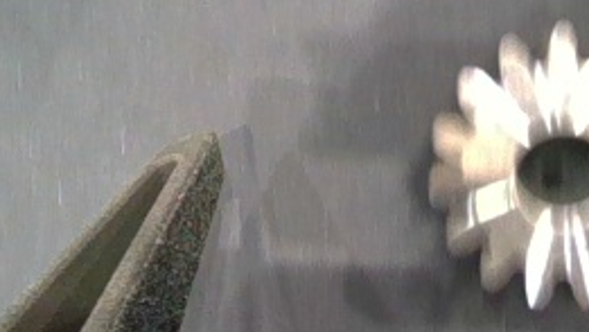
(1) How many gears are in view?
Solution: One
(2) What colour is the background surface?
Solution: Grey
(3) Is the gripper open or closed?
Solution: It can't be told from this view whether the gripper is open or closed.
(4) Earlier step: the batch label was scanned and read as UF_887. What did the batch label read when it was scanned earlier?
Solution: The batch label read UF_887.
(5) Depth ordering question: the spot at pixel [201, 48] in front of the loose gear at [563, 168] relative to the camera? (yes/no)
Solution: no
